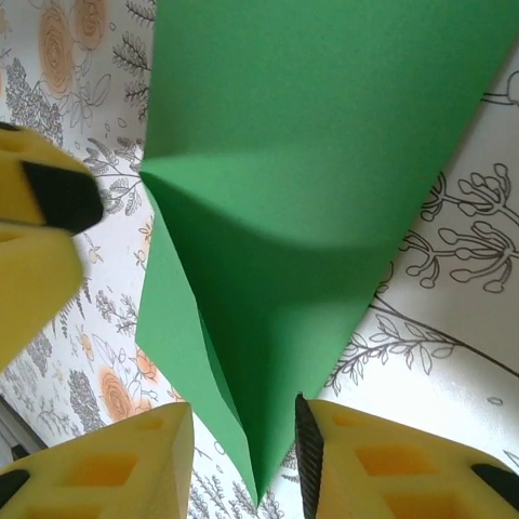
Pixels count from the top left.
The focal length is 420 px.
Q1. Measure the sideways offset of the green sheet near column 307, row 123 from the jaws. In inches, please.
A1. right by 0.6

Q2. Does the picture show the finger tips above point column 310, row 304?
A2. no

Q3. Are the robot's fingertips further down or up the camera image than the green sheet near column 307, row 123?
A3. down

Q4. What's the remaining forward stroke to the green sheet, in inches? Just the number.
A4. 1.7

